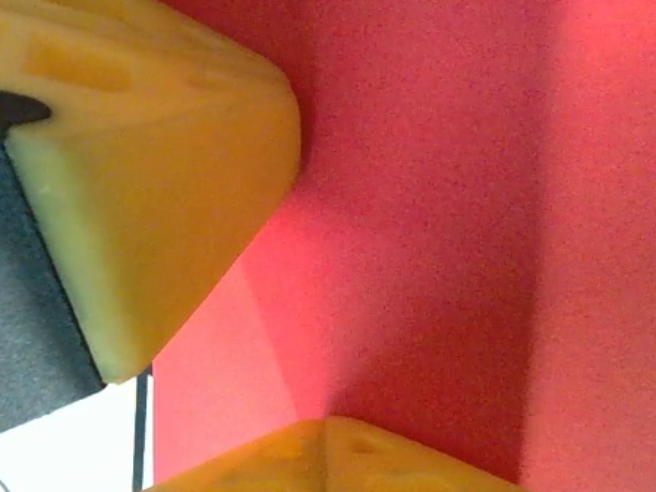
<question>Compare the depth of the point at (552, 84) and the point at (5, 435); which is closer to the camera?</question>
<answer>the point at (552, 84)</answer>
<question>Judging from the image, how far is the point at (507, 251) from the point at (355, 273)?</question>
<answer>0.022 m</answer>
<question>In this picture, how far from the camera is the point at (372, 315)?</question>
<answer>0.082 m</answer>
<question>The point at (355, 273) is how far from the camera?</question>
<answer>0.082 m</answer>
